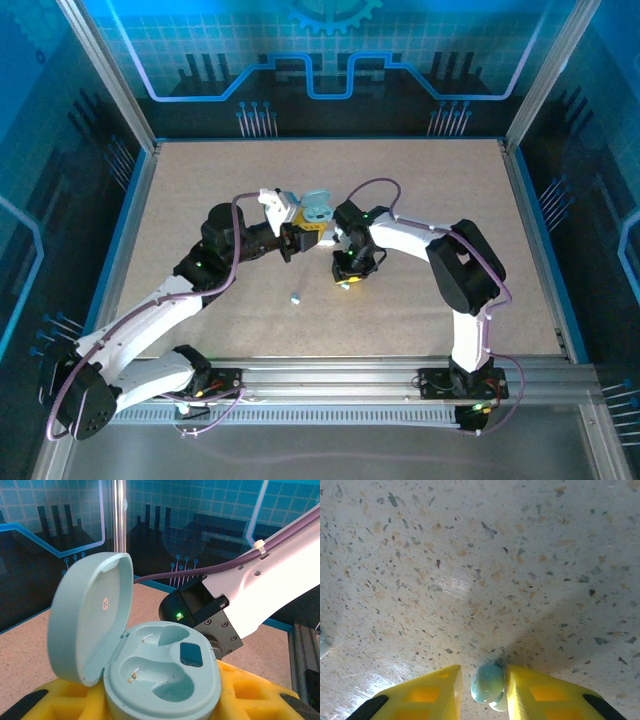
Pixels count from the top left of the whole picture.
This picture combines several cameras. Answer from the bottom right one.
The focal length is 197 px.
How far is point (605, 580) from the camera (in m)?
0.064
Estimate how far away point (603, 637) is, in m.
0.074
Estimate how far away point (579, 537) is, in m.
0.061
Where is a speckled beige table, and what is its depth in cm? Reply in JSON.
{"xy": [470, 555], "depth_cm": 7.6}
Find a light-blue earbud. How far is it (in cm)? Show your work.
Position in the image: (487, 682)
Endpoints: (487, 663), (487, 703)
Apparent span = 703 - 663 = 40 px
Actual span ≈ 1.8 cm
Depth = focal length · actual span / apparent span = 197 · 1.8 / 40 = 8.9 cm
